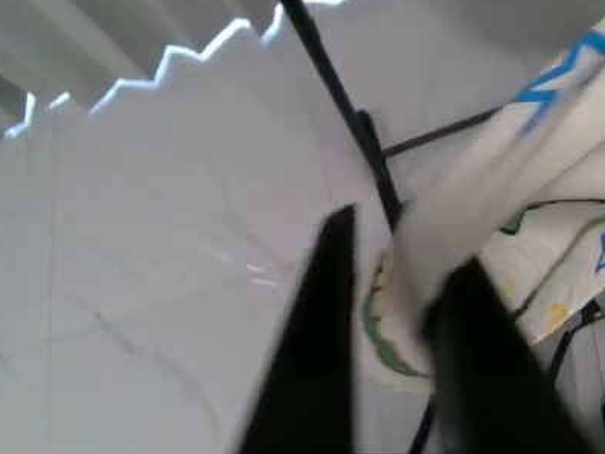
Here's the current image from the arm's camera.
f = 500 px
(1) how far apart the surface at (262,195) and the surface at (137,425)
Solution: My estimate is 2.0 feet.
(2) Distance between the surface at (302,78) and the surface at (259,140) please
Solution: They're about 0.7 feet apart.
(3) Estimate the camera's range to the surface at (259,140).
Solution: Around 4.1 feet.
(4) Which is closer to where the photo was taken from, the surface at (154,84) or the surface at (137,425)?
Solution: The surface at (137,425) is closest.
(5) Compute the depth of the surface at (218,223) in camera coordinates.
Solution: Maybe 4.0 feet.
